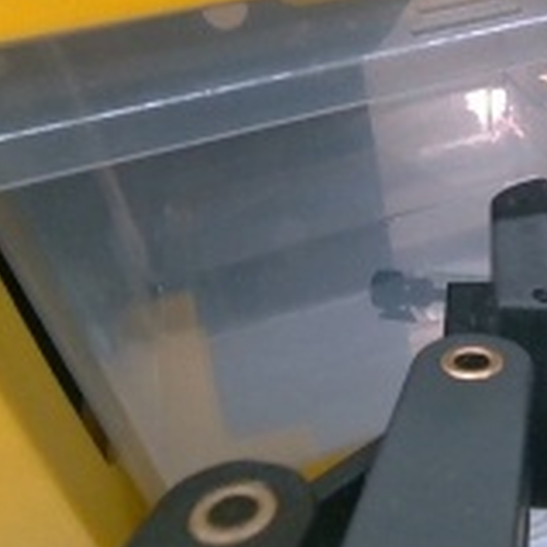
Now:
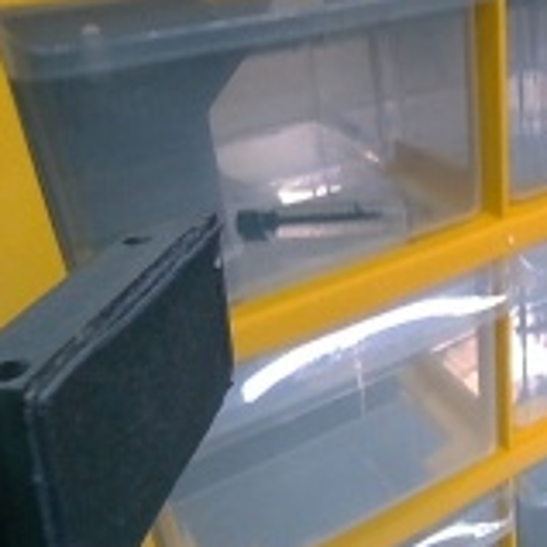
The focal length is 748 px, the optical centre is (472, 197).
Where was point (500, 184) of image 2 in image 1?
out of view
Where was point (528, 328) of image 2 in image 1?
out of view
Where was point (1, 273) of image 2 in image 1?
out of view
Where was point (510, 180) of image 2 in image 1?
out of view
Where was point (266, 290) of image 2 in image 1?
hidden
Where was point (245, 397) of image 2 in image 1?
out of view
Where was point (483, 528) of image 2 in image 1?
out of view
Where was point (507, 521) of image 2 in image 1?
out of view
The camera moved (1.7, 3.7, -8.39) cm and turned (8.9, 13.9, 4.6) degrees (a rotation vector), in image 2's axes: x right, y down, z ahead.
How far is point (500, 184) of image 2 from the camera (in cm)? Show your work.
Match in image 1: out of view, so can't triangulate
Estimated depth ≈ 22.9 cm
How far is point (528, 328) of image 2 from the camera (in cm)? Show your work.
Match in image 1: out of view, so can't triangulate
Estimated depth ≈ 26.7 cm
